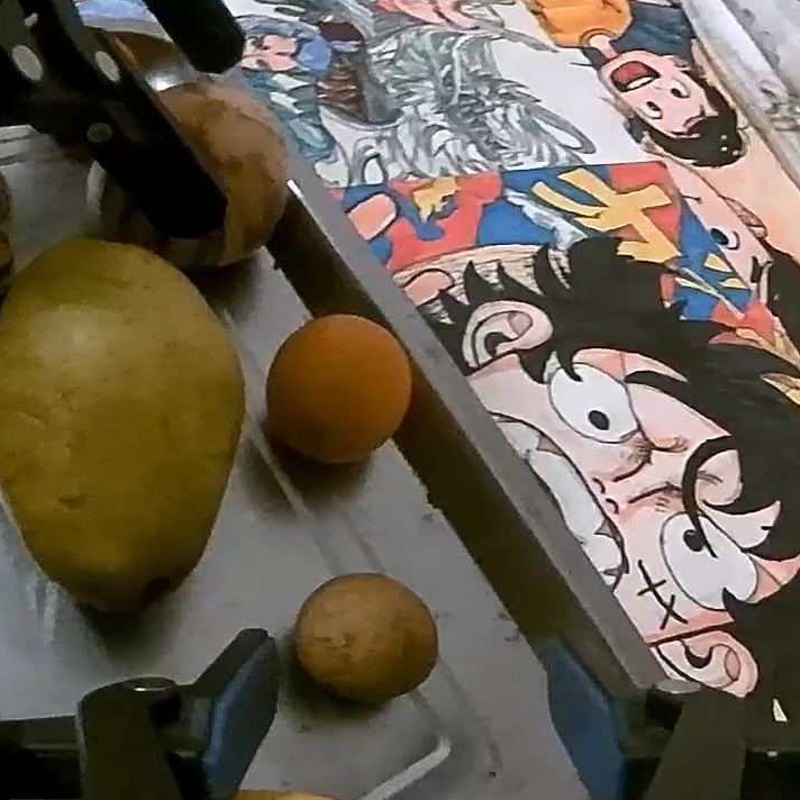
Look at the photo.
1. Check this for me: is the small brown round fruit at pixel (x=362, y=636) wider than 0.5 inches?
Yes
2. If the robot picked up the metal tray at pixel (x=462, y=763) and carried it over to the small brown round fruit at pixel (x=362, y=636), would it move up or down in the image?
Up
